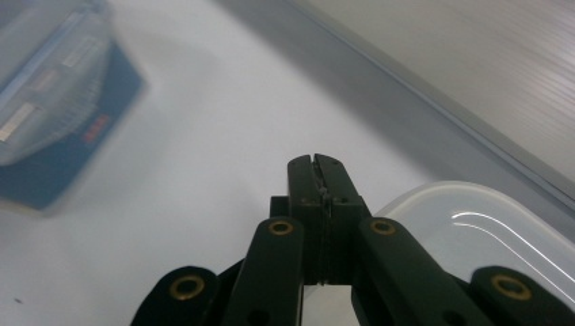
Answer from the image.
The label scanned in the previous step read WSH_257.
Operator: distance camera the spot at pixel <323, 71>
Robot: 20.7cm.
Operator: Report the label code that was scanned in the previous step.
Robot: The label scanned in the previous step read WSH_257.
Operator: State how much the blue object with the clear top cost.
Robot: The photo can't show what it cost, so I can't tell.
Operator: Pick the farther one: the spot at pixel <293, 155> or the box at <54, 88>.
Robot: The spot at pixel <293, 155>.
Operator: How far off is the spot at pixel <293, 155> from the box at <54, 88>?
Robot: 12.4cm.
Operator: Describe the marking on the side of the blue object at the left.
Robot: It has a small, blurry red or orange marking on its blue side.
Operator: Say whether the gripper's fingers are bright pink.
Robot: No, the gripper's fingers are dark, close to black.
